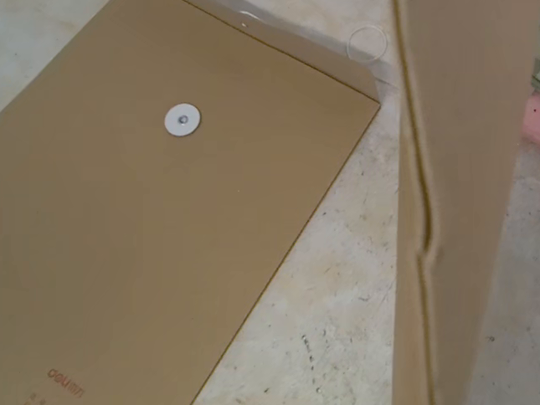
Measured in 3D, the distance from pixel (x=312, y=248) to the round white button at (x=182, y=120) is 13.5 centimeters.
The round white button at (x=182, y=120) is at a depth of 45.1 centimeters.
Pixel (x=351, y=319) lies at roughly 37.9 centimeters from the camera.
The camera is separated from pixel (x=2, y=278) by 43.6 centimeters.
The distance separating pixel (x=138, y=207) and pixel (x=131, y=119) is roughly 6.6 centimeters.
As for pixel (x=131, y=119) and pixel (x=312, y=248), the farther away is pixel (x=131, y=119).
